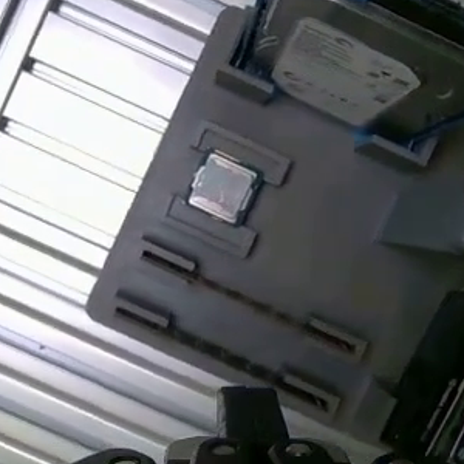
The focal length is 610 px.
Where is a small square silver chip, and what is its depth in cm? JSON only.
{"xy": [225, 186], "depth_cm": 35.5}
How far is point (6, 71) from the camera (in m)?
0.37
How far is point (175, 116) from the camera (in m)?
0.36
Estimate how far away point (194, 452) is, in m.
0.12
